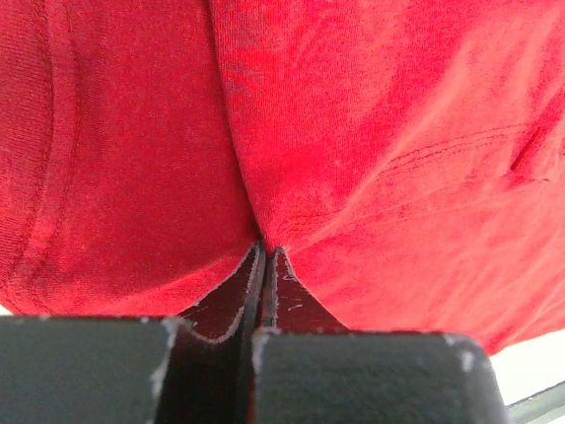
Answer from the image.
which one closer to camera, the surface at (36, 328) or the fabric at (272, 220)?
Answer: The surface at (36, 328).
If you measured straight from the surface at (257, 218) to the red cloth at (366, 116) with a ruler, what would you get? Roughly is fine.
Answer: Approx. 6 cm.
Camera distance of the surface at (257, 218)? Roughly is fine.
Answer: Approx. 16 cm.
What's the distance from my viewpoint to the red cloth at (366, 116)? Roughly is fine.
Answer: Approx. 15 cm.
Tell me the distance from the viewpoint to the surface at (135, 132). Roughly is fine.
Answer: Approx. 13 cm.
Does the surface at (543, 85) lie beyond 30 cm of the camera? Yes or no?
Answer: No.
